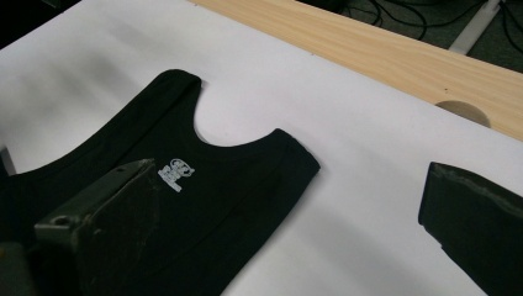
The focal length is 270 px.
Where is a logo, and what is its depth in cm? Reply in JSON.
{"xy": [175, 170], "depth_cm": 23.4}
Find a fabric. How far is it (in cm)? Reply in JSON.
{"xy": [233, 188], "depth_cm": 21.5}
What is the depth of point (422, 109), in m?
0.23
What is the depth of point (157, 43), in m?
0.34
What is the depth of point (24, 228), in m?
0.23
